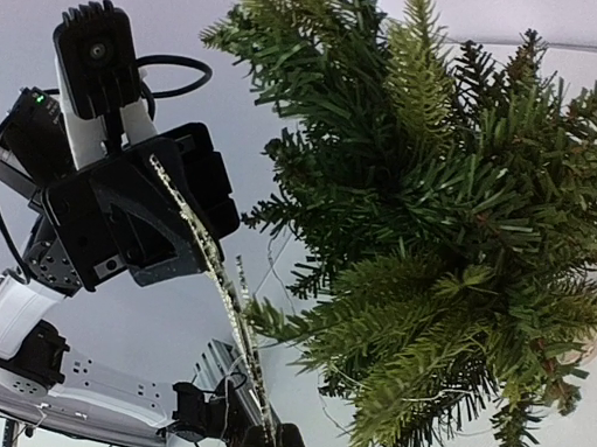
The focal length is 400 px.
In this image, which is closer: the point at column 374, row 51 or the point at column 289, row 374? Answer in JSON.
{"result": "point at column 374, row 51"}

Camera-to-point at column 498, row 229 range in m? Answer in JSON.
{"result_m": 0.119}

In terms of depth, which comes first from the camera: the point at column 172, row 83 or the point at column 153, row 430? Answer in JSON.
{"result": "point at column 172, row 83"}

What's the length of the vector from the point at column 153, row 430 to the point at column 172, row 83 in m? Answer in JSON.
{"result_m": 0.763}

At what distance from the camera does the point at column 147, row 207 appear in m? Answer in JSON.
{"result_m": 0.162}

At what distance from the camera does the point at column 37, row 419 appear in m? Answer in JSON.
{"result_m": 0.651}

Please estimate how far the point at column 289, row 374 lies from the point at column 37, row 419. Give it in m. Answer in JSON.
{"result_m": 0.557}

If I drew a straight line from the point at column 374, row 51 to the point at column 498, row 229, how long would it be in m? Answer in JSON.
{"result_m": 0.080}

